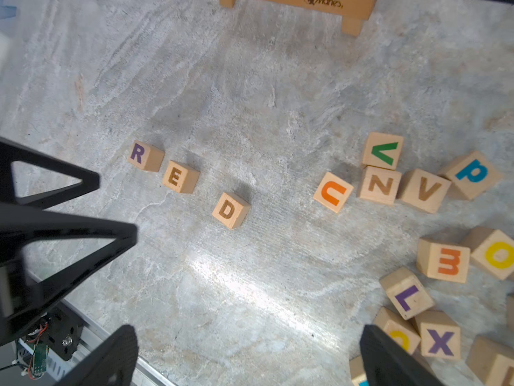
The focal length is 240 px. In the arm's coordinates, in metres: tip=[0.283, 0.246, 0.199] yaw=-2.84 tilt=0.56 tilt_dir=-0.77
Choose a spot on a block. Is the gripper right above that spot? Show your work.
Block: at (497, 253)
Spot straight below the gripper: (301, 254)
Offset right in the image ≈ 0.164 m
Offset up in the image ≈ 0.017 m
Image right, in the arm's axes = (cos(yaw), sin(yaw)) = (cos(-2.84), sin(-2.84)) = (-0.955, -0.297)
Image up, in the arm's axes = (-sin(yaw), cos(yaw)) = (0.297, -0.955)
Move = offset right × image right + offset up × image up = 0.164 × (-0.955, -0.297) + 0.017 × (0.297, -0.955) = (-0.152, -0.065) m
Goal = tip + move = (0.283, 0.246) + (-0.152, -0.065) = (0.131, 0.181) m
Length of the move = √((-0.152)² + (-0.065)²) = 0.165 m
Lined up (within 0.02 m)? 0.165 ≥ 0.02, so no
